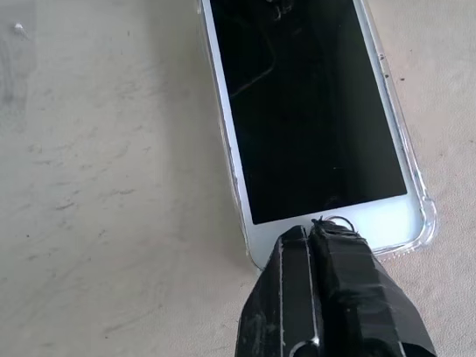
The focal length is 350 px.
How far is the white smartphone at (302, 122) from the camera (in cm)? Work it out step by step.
Physical size ≈ 5.4 cm
Edges: (224, 138), (392, 105)
Apparent size = sqrt((392 - 224)^2 + (138 - 105)^2) = 171 px
Distance = focal length * physical size / apparent size = 350 * 5.4 / 171 = 11.1 cm
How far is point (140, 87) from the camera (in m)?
0.125
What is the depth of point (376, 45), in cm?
11.1
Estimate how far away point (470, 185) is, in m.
0.107
